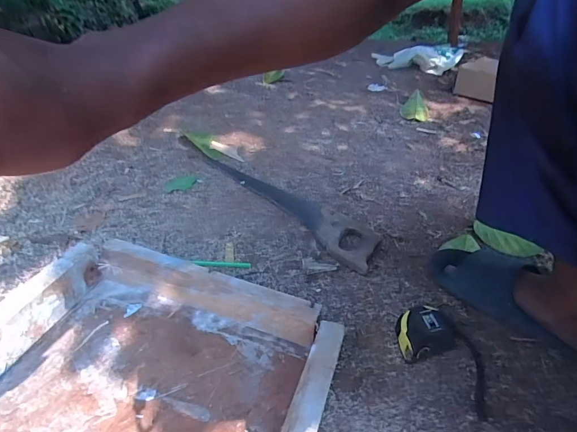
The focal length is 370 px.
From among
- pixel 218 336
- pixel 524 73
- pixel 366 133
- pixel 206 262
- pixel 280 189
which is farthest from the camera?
pixel 366 133

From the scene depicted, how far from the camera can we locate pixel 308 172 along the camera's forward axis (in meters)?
0.906

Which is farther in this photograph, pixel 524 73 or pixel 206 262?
pixel 206 262

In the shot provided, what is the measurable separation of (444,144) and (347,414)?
0.862 m

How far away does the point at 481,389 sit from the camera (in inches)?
17.93

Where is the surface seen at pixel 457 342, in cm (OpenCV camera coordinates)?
(23.8, 17.8, 50.8)

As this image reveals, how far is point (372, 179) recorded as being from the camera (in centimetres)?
88.6

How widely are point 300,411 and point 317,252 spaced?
0.327 m

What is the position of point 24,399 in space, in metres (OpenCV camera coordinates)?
(-0.305, 0.212, 0.426)

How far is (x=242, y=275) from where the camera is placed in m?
0.617

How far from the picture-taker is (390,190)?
850 mm

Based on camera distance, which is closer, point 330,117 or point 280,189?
point 280,189

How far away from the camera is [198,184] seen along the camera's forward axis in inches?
33.09

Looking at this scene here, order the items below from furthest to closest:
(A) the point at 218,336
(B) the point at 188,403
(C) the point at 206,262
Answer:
(C) the point at 206,262
(A) the point at 218,336
(B) the point at 188,403

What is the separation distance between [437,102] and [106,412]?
4.508ft

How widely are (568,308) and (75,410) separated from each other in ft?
2.032

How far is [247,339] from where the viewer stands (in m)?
0.495

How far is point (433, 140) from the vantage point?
1.079m

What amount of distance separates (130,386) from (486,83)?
4.817ft

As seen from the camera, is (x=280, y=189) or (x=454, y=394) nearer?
(x=454, y=394)

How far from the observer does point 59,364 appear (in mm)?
462

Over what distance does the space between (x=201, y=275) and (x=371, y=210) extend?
1.356ft

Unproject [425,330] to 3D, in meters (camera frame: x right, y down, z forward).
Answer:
(0.182, 0.152, 0.479)
